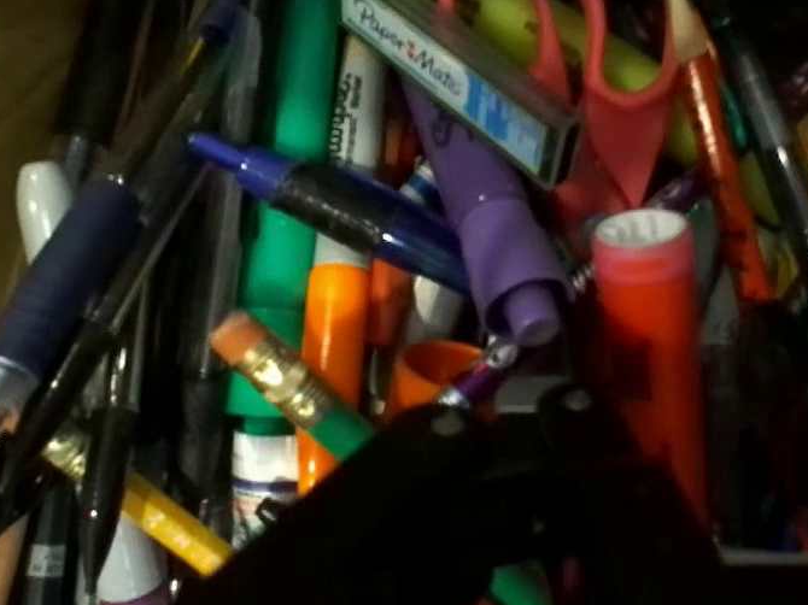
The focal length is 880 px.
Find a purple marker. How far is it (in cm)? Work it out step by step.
Location: (515, 271)
Opposite edges: (449, 220), (523, 195)
Size in pixels = sqrt((523 - 449)^2 + (220 - 195)^2) = 78 px
Real size: about 1.6 cm
Distance from the camera = focal length * real size / size in pixels = 880 * 1.6 / 78 = 18.1 cm
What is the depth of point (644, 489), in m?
0.098
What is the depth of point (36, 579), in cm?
18.1
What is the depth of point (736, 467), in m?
0.181
